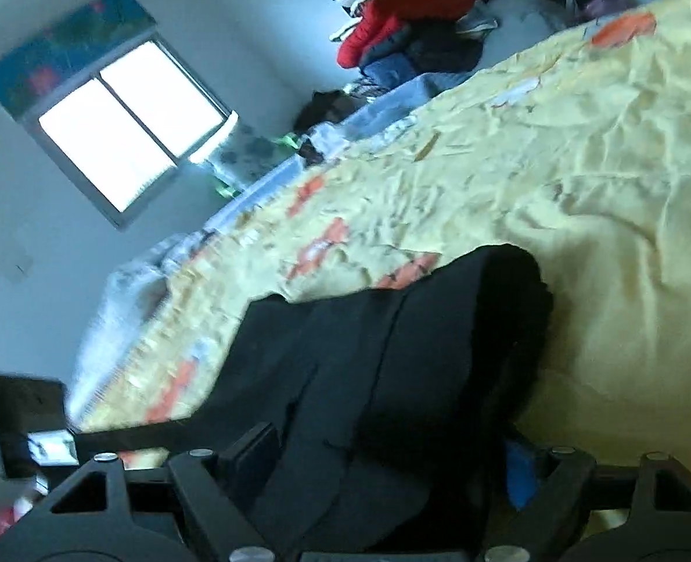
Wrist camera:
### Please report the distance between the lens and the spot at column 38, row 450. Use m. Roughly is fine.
0.25 m

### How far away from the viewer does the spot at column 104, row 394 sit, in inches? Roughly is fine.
34 in

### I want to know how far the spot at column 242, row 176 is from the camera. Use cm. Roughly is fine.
245 cm

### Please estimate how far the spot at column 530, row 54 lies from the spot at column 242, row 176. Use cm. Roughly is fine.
215 cm

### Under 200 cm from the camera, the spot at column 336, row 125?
Yes

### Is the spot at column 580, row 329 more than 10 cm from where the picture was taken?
Yes

